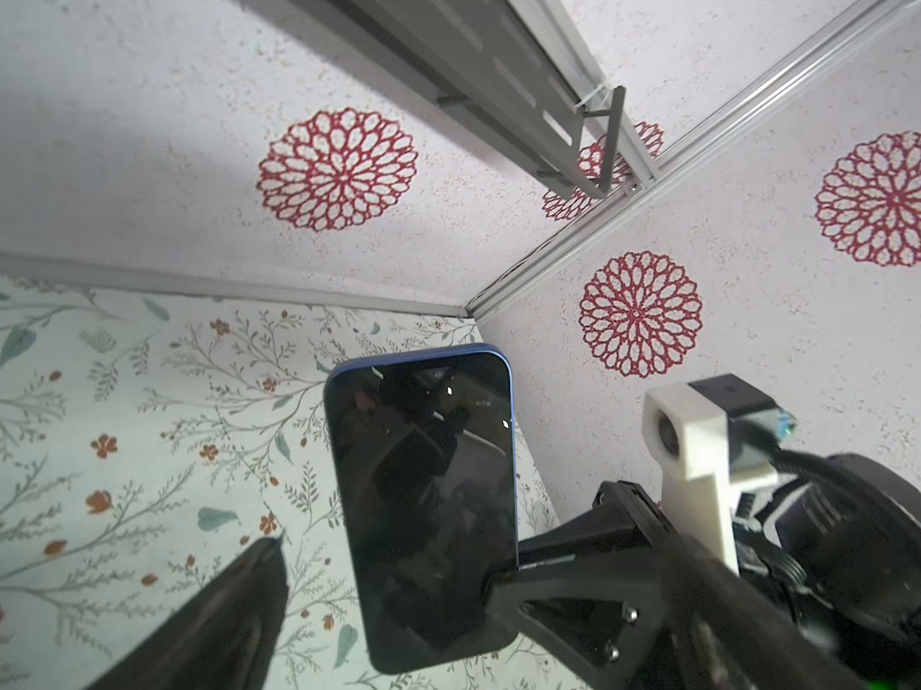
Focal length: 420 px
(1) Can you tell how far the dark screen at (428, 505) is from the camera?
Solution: roughly 0.160 m
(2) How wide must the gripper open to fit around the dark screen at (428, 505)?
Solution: roughly 0.065 m
